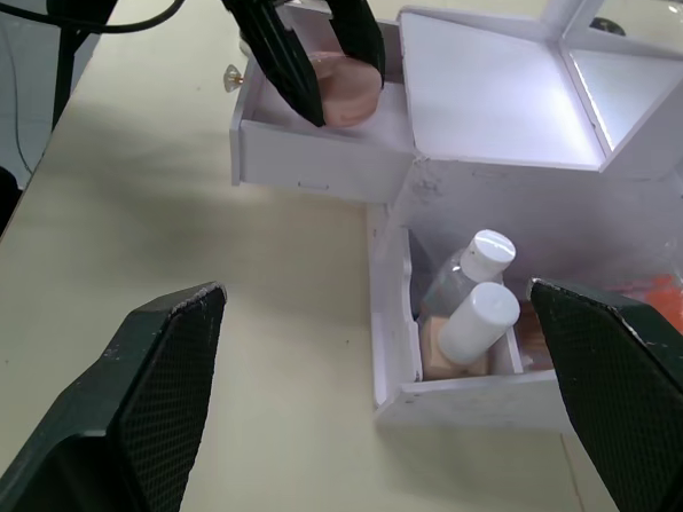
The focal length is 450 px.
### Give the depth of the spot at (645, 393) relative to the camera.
6.5 cm.

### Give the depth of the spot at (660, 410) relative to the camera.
6.2 cm.

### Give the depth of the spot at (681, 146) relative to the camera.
23.5 cm.

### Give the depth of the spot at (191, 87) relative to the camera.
41.6 cm.

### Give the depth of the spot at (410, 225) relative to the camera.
28.8 cm.

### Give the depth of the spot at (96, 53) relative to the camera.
42.1 cm.

